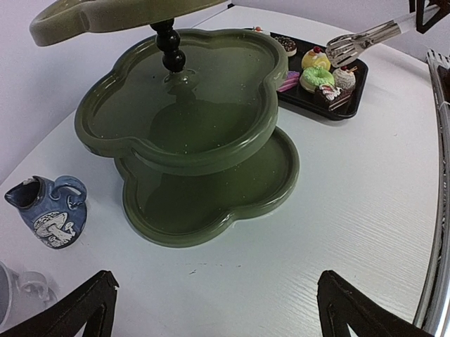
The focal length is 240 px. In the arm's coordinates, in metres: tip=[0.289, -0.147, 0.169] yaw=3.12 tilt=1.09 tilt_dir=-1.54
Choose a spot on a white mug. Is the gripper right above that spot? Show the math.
White mug: at (27, 288)
Spot straight below the gripper: (234, 307)
Offset right in the image: about -0.216 m
Offset up in the image: about -0.015 m (as if seen from straight overhead; perspective puts the point's pixel above the landing spot)
Image right, in the arm's axes = (cos(yaw), sin(yaw)) = (cos(3.12), sin(3.12)) = (-1.000, 0.022)
Image up, in the arm's axes = (-sin(yaw), cos(yaw)) = (-0.022, -1.000)
Move = offset right * image right + offset up * image up = -0.216 * (-1.000, 0.022) + (-0.015) * (-0.022, -1.000) = (0.216, 0.010) m
Target = tip + move = (0.289, -0.147) + (0.216, 0.010) = (0.505, -0.137) m
Length of the move = sqrt(0.216^2 + 0.010^2) = 0.216 m
Lined up (within 0.02 m)? 0.216 >= 0.02, so no
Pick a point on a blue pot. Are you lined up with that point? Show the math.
Blue pot: at (52, 210)
Spot straight below the gripper: (234, 307)
Offset right in the image: about -0.221 m
Offset up in the image: about 0.089 m
Image right, in the arm's axes = (cos(yaw), sin(yaw)) = (cos(3.12), sin(3.12)) = (-1.000, 0.022)
Image up, in the arm's axes = (-sin(yaw), cos(yaw)) = (-0.022, -1.000)
Move = offset right * image right + offset up * image up = -0.221 * (-1.000, 0.022) + 0.089 * (-0.022, -1.000) = (0.219, -0.094) m
Target = tip + move = (0.289, -0.147) + (0.219, -0.094) = (0.508, -0.241) m
Length of the move = sqrt(0.219^2 + (-0.094)^2) = 0.238 m
Lined up (within 0.02 m)? 0.238 >= 0.02, so no
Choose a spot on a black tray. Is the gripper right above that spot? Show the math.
Black tray: at (297, 96)
Spot straight below the gripper: (234, 307)
Offset right in the image: about 0.130 m
Offset up in the image: about 0.336 m
Image right, in the arm's axes = (cos(yaw), sin(yaw)) = (cos(3.12), sin(3.12)) = (-1.000, 0.022)
Image up, in the arm's axes = (-sin(yaw), cos(yaw)) = (-0.022, -1.000)
Move = offset right * image right + offset up * image up = 0.130 * (-1.000, 0.022) + 0.336 * (-0.022, -1.000) = (-0.137, -0.333) m
Target = tip + move = (0.289, -0.147) + (-0.137, -0.333) = (0.152, -0.480) m
Length of the move = sqrt((-0.137)^2 + (-0.333)^2) = 0.360 m
Lined up (within 0.02 m)? 0.360 >= 0.02, so no
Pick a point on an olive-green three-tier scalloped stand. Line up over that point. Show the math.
Olive-green three-tier scalloped stand: at (205, 161)
Spot straight below the gripper: (234, 307)
Offset right in the image: about -0.013 m
Offset up in the image: about 0.094 m
Image right, in the arm's axes = (cos(yaw), sin(yaw)) = (cos(3.12), sin(3.12)) = (-1.000, 0.022)
Image up, in the arm's axes = (-sin(yaw), cos(yaw)) = (-0.022, -1.000)
Move = offset right * image right + offset up * image up = -0.013 * (-1.000, 0.022) + 0.094 * (-0.022, -1.000) = (0.011, -0.094) m
Target = tip + move = (0.289, -0.147) + (0.011, -0.094) = (0.300, -0.241) m
Length of the move = sqrt(0.011^2 + (-0.094)^2) = 0.095 m
Already lined up (within 0.02 m)? 0.095 >= 0.02, so no
